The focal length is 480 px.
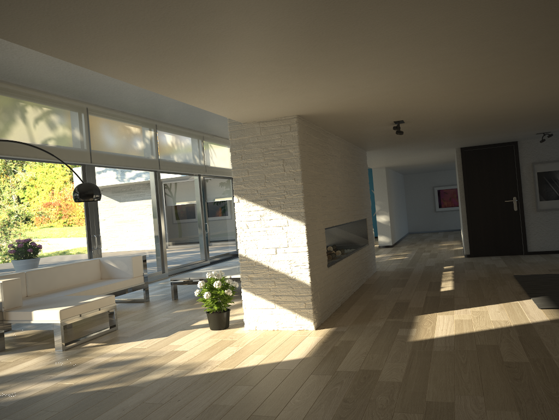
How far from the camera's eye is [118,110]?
828 centimetres

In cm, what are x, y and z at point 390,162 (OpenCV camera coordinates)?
(243, -90, 1057)

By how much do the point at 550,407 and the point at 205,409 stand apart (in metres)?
1.83

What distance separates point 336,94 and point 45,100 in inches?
193

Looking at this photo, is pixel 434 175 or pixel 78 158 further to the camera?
pixel 434 175

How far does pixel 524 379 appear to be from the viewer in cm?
282

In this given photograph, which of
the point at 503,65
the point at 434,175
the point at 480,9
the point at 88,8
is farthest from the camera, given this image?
the point at 434,175

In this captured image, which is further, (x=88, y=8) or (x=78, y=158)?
(x=78, y=158)

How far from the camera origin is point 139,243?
8.70 metres

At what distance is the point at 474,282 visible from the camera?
6.10m

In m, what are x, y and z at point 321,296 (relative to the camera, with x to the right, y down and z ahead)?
(0.41, 0.89, 4.66)

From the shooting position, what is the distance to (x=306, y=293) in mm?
4379

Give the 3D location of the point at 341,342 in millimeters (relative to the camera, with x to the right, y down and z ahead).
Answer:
(502, 1119, 3922)

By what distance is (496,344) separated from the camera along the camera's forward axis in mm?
3527

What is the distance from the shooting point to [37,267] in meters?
6.56

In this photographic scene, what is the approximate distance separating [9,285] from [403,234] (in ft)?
38.2

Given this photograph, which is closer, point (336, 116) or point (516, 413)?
point (516, 413)

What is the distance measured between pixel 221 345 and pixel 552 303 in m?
3.12

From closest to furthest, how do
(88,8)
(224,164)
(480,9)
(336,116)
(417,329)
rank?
(88,8), (480,9), (417,329), (336,116), (224,164)

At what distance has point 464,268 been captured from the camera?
737 cm

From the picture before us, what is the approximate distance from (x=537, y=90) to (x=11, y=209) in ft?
20.2

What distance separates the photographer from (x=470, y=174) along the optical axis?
8.58 metres

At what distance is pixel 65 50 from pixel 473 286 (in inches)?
202
